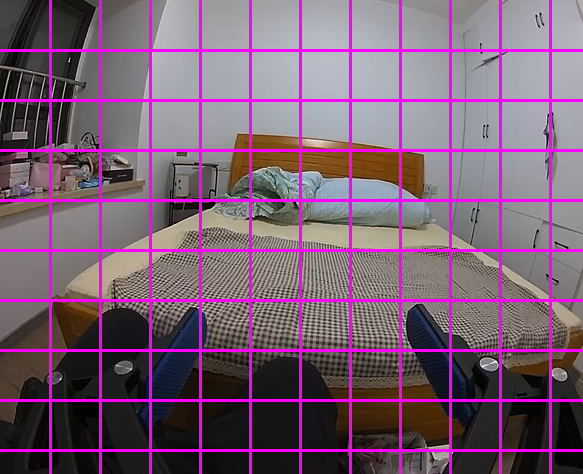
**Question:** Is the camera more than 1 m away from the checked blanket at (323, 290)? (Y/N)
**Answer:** N

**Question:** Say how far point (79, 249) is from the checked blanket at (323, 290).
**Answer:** About 1.41 m

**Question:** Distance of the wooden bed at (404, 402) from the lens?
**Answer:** About 0.52 m

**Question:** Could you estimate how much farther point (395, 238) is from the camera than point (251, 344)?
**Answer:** About 0.95 m

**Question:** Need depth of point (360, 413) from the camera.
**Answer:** About 0.54 m

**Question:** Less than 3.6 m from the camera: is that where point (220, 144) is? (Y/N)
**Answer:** Y

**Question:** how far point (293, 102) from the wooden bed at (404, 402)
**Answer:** About 2.38 m

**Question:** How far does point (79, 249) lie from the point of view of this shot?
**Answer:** About 1.26 m

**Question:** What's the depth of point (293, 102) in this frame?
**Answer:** About 2.28 m

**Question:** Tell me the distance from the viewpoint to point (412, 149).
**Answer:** About 2.32 m

